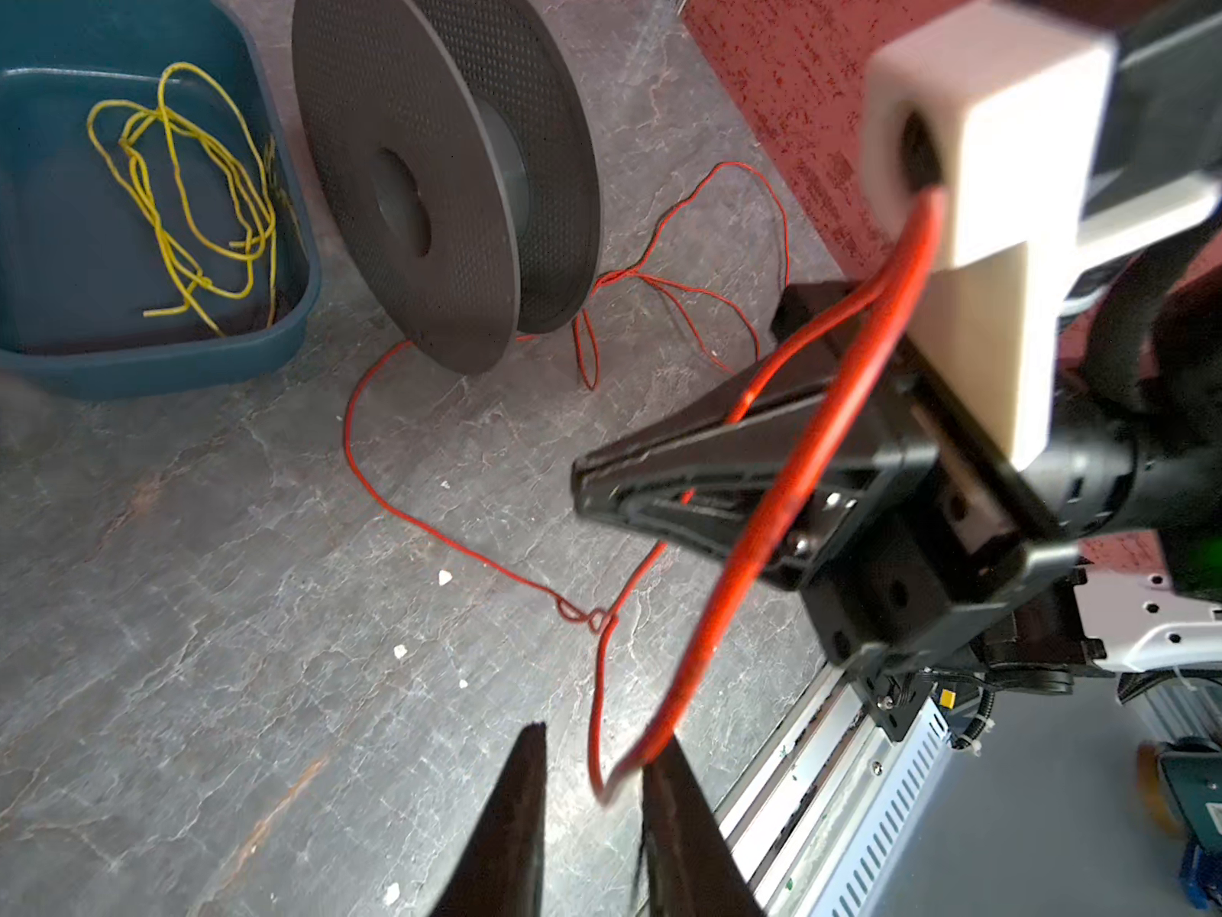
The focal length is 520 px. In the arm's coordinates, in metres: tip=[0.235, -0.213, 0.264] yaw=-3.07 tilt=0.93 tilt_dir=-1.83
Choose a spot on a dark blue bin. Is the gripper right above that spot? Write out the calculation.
Dark blue bin: at (28, 262)
Spot straight below the gripper: (419, 705)
Error right in the picture ≈ -0.243 m
Error up in the picture ≈ 0.220 m
Picture right, in the arm's axes = (cos(yaw), sin(yaw)) = (cos(-3.07), sin(-3.07)) = (-0.997, -0.072)
Picture up, in the arm's axes = (-sin(yaw), cos(yaw)) = (0.072, -0.997)
Move = error right × picture right + error up × picture up = -0.243 × (-0.997, -0.072) + 0.220 × (0.072, -0.997) = (0.258, -0.202) m
Target = tip + move = (0.235, -0.213) + (0.258, -0.202) = (0.493, -0.415) m
Distance to move = √(0.258² + (-0.202)²) = 0.328 m
Lined up (within 0.02 m)? 0.328 ≥ 0.02, so no
